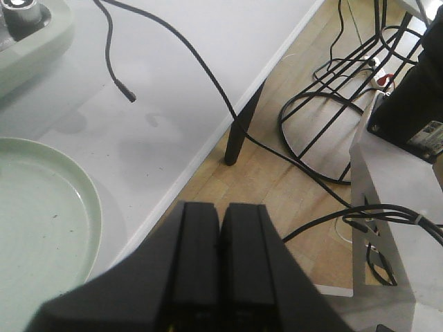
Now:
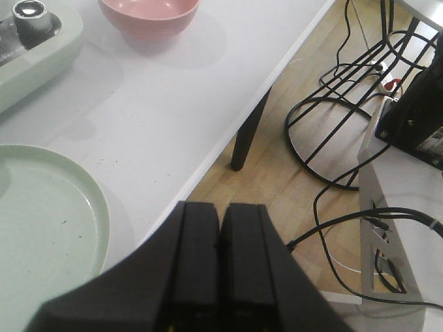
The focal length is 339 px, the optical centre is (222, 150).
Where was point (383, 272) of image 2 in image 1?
[374, 266]
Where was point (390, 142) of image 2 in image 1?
[382, 136]
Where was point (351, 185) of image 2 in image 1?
[343, 180]
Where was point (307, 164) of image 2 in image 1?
[300, 159]
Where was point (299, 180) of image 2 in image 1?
[292, 174]
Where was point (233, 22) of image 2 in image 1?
[226, 15]
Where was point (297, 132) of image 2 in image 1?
[290, 127]
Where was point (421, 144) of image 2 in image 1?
[412, 138]
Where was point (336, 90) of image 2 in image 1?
[329, 85]
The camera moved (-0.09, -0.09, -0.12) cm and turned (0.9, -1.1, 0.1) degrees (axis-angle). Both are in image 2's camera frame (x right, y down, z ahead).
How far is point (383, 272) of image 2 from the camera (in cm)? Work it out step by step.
Same point in image 1: (374, 266)
Lens distortion: small
Corrected for the turn = (374, 266) rotated by (-0.9, 1.1, -0.1) degrees = (383, 273)
Parallax in y = 273 − 272 = 1 px, too small to triangulate
Estimated depth ≈ 43.9 cm
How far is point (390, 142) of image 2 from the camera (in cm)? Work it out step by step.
Same point in image 1: (382, 136)
Lens distortion: small
Corrected for the turn = (382, 136) rotated by (-0.9, 1.1, -0.1) degrees = (390, 141)
Parallax in y = 141 − 142 = -1 px, too small to triangulate
Estimated depth ≈ 43.1 cm
